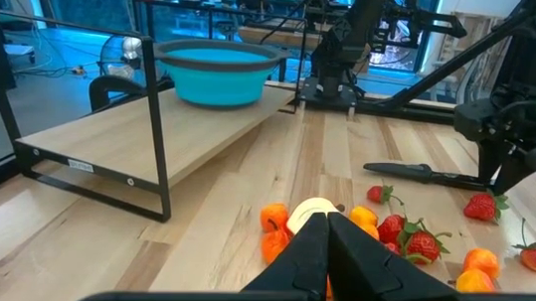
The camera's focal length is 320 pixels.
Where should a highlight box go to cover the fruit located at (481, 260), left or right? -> Right
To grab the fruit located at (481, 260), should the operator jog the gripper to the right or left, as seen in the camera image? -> Right
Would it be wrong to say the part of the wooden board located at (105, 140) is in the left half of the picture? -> No
